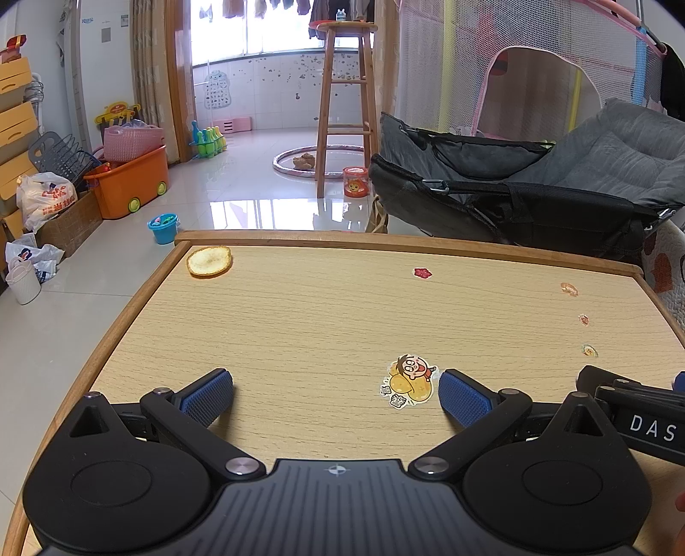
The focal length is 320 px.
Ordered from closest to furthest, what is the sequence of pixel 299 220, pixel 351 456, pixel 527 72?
pixel 351 456 < pixel 299 220 < pixel 527 72

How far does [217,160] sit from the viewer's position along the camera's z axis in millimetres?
2336

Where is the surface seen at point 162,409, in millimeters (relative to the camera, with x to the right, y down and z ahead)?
(-52, 34, 81)

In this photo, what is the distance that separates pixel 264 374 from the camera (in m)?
0.15

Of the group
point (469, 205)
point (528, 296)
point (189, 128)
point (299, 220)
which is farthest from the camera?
point (189, 128)

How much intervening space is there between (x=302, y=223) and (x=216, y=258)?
117.0 cm

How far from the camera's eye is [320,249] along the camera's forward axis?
23.3 centimetres

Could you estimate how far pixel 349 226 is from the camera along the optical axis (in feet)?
4.33

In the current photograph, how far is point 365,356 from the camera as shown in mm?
158

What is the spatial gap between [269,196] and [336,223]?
1.644 feet

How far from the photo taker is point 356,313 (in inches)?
7.17

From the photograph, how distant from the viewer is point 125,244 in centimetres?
124.5

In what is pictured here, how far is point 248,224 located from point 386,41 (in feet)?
4.64

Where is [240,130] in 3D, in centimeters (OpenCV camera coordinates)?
(-121.0, -205.4, 347.4)

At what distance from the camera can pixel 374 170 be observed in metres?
0.36

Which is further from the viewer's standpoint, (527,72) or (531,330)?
(527,72)

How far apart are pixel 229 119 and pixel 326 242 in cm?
403.8

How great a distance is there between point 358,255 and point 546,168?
30.45 inches

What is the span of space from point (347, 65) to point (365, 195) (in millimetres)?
2613

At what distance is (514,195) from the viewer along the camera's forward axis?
34.7cm

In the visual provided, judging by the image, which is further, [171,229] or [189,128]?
[189,128]

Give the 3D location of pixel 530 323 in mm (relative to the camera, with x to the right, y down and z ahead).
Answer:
(120, 18, 173)

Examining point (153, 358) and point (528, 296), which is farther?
point (528, 296)
